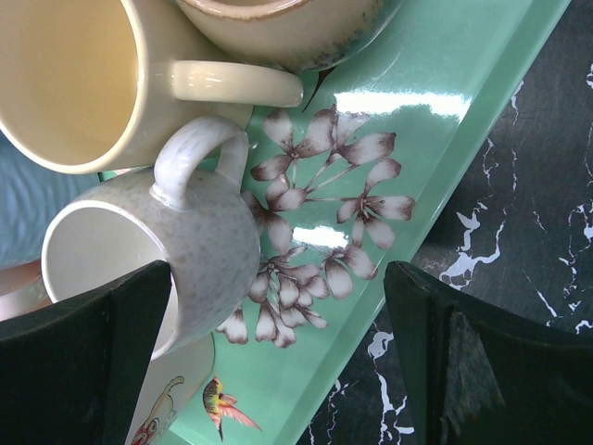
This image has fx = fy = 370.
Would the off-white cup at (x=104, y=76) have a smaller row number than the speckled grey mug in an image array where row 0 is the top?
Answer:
Yes
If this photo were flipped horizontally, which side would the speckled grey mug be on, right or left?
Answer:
Right
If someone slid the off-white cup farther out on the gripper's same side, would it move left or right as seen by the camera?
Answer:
Left
